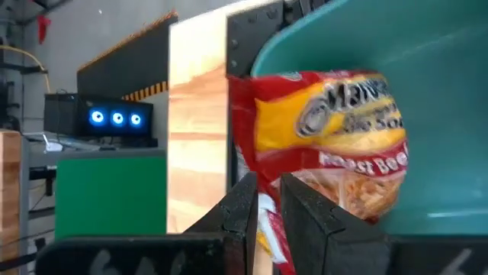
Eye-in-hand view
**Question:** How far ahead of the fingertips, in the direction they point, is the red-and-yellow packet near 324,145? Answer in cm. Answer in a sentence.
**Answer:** Ignoring sideways offset, the red-and-yellow packet near 324,145 is ahead of the fingertips along the approach axis by 2.4 cm.

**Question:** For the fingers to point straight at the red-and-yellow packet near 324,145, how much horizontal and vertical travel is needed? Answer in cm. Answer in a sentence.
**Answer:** You point straight at the red-and-yellow packet near 324,145 after moving 3.1 cm right and 0.9 cm up.

